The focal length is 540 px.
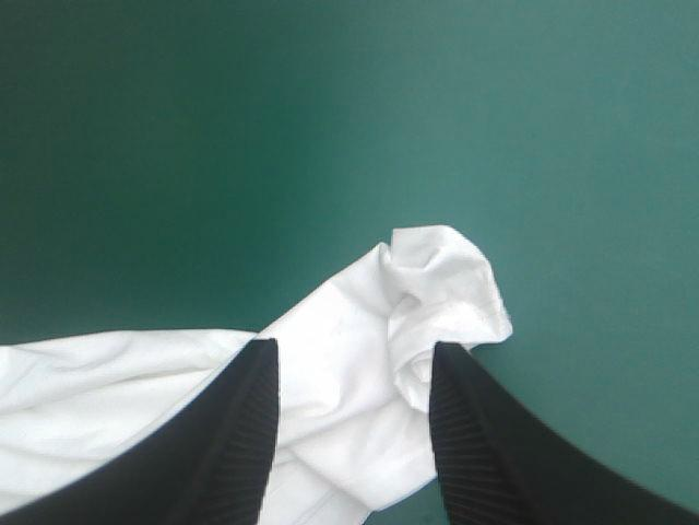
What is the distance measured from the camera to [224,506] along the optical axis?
3.02 inches

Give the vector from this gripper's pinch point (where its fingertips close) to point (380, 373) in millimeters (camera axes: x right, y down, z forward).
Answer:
(17, 48, 194)

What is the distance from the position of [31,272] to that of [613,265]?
389 mm

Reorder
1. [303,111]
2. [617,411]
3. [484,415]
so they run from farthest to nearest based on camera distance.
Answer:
[303,111] → [617,411] → [484,415]

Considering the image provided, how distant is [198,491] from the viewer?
6.5 cm

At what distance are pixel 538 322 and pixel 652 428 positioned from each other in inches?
3.10

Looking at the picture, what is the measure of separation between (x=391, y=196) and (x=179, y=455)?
284mm

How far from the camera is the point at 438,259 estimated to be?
325 mm

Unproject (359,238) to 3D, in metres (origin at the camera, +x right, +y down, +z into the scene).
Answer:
(0.007, 0.001, 0.348)

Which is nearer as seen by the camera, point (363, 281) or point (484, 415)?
point (484, 415)

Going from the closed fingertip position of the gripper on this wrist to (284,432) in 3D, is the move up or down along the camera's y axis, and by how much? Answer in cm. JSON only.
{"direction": "down", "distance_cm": 8.0}

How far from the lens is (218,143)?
38.3 cm

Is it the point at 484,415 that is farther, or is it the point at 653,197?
the point at 653,197

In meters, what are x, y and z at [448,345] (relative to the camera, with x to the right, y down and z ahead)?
(0.021, 0.023, 0.117)

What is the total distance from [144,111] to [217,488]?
374mm

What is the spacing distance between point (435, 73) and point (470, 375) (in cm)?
29.3

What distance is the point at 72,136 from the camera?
1.337 ft

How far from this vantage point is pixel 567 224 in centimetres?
32.2

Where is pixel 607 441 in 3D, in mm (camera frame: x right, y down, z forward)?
(141, 111, 297)

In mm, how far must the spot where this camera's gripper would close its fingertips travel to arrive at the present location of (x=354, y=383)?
202

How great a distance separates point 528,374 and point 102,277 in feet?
0.946

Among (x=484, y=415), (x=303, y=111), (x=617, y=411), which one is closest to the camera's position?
(x=484, y=415)

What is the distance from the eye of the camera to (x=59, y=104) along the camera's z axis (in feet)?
1.363

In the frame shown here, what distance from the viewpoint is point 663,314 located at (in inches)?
11.93

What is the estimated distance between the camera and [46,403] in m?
0.365

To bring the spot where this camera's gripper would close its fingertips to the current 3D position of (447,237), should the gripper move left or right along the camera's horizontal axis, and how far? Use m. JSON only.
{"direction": "right", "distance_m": 0.059}

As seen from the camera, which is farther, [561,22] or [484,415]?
[561,22]
